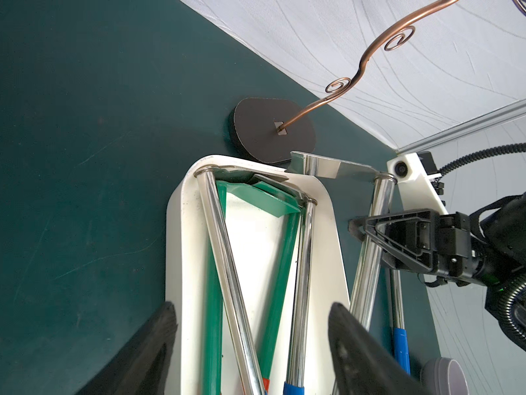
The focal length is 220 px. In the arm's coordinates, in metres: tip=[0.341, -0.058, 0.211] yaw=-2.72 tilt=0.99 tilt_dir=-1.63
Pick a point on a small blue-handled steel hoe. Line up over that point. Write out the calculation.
Small blue-handled steel hoe: at (368, 273)
Where the gripper would land: (149, 295)
Offset right in the picture ≈ 0.185 m
Offset up in the picture ≈ 0.020 m
Picture right, in the arm's axes = (cos(yaw), sin(yaw)) = (cos(-2.72), sin(-2.72)) = (-0.912, -0.409)
Picture up, in the arm's axes = (-sin(yaw), cos(yaw)) = (0.409, -0.912)
Move = offset right · picture right + offset up · picture up = 0.185 · (-0.912, -0.409) + 0.020 · (0.409, -0.912) = (-0.161, -0.094) m
Goal = tip + move = (0.341, -0.058) + (-0.161, -0.094) = (0.180, -0.152) m
Distance to move = √((-0.161)² + (-0.094)²) = 0.186 m
Lined up before the move (within 0.02 m)? 0.186 ≥ 0.02, so no
